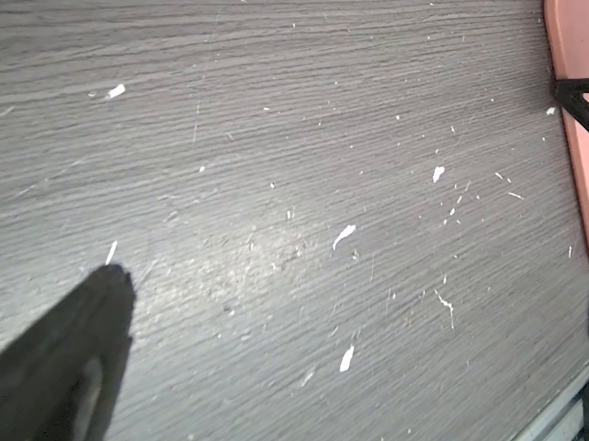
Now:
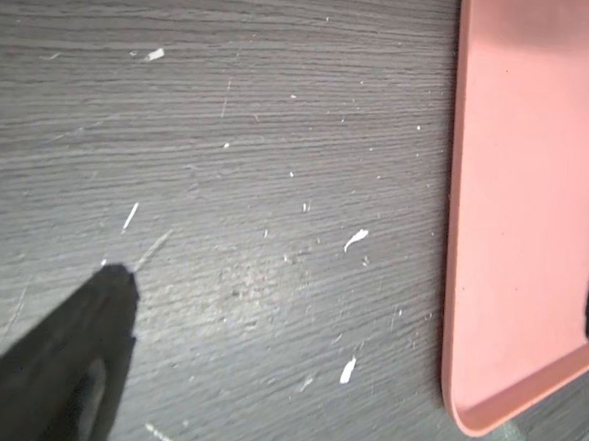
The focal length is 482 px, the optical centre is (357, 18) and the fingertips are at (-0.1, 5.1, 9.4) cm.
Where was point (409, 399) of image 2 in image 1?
[409, 373]
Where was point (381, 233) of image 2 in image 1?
[369, 225]
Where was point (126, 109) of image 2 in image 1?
[92, 152]
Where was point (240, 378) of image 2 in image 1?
[240, 386]
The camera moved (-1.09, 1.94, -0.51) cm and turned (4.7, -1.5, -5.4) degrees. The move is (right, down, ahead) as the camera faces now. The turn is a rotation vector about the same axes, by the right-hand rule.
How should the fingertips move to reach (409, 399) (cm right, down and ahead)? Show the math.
Match in image 1: (409, 373)
Lens distortion: small
Without the rotation = (409, 373) rotated by (-4.7, 1.5, 5.4) degrees = (388, 443)
Shift in y = 443 - 399 = 44 px
Pixels from centre = 443 - 18 = 425 px
Depth = (focal length × move down - pixels from centre × move ahead) / shift = (482 × 1.94 - 425 × (-0.51)) / 44 = (935.08 - (-216.75)) / 44 = 1151.83 / 44 = 26.2 cm
Right of the camera ≈ 2.8 cm
Down from the camera ≈ 19.5 cm
Offset = (right, down, depth) - fingertips = (2.8, 19.5, 26.2) - (-0.1, 5.1, 9.4) = (2.9, 14.4, 16.8) cm
If I closed now, would that point be between the fingertips? no
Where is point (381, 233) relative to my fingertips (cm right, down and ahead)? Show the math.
Match in image 1: (369, 225)
Lens distortion: small
Without the rotation = (369, 225) rotated by (-4.7, 1.5, 5.4) degrees = (360, 275)
Shift in y = 275 - 233 = 42 px
Pixels from centre = 275 - 18 = 257 px
Depth = (focal length × move down - pixels from centre × move ahead) / shift = (482 × 1.94 - 257 × (-0.51)) / 42 = (935.08 - (-131.07)) / 42 = 1066.15 / 42 = 25.4 cm
Right of the camera ≈ 1.2 cm
Down from the camera ≈ 10.6 cm
Offset = (right, down, depth) - fingertips = (1.2, 10.6, 25.4) - (-0.1, 5.1, 9.4) = (1.3, 5.5, 16.0) cm
If I closed now, would that point be between the fingertips? no
